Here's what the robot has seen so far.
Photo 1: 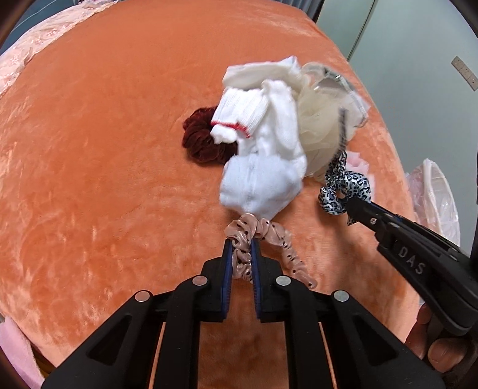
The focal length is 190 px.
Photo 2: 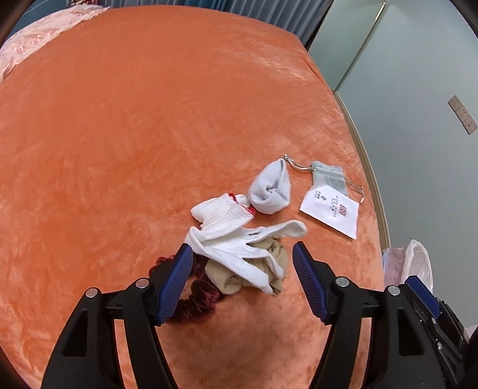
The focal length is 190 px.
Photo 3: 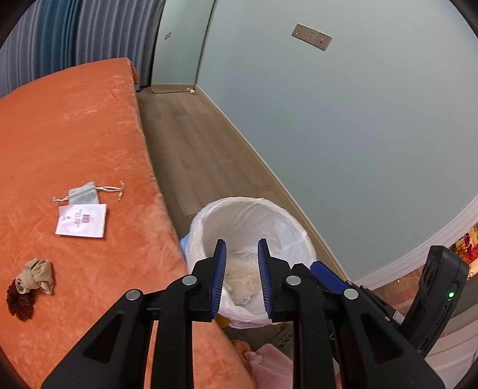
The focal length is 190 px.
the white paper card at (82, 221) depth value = 25.4 cm.
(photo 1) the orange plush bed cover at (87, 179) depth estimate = 16.0 cm.
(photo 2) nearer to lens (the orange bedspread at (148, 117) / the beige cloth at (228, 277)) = The beige cloth.
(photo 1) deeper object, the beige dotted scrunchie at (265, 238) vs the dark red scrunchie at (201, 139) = The dark red scrunchie.
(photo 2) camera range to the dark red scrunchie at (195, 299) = 15.9 cm.
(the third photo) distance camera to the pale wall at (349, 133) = 73.5 cm.
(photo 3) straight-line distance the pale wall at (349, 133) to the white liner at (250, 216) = 65.4 cm.
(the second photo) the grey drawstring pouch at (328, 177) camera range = 29.1 cm.
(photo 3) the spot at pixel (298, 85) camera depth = 87.0 cm.
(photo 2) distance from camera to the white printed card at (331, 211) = 25.4 cm.
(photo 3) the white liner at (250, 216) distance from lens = 43.5 cm.
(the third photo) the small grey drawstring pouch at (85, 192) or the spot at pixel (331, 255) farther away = The spot at pixel (331, 255).
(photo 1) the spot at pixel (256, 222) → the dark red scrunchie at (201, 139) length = 9.8 cm.
